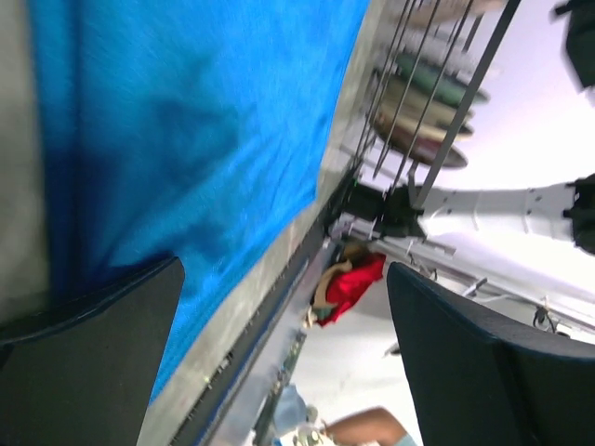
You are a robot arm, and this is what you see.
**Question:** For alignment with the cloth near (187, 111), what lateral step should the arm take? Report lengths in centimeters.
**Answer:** left: 3.0

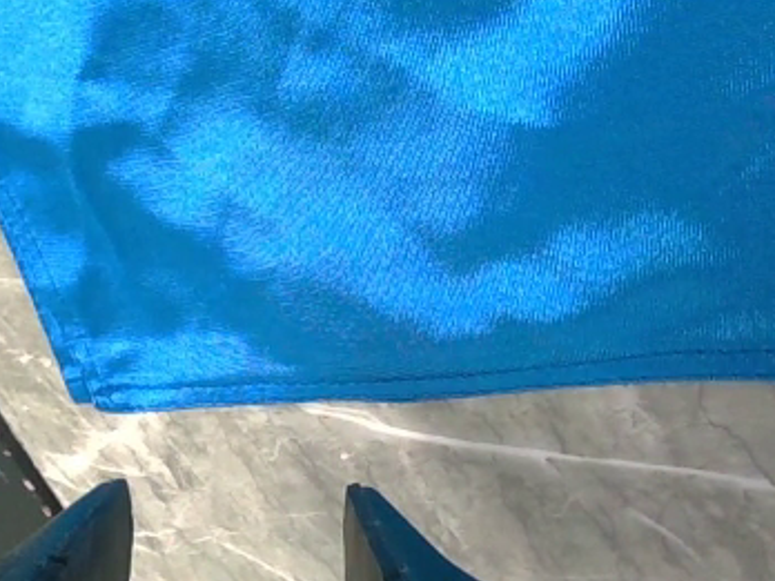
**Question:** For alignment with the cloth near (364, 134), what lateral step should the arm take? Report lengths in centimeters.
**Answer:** right: 2.4

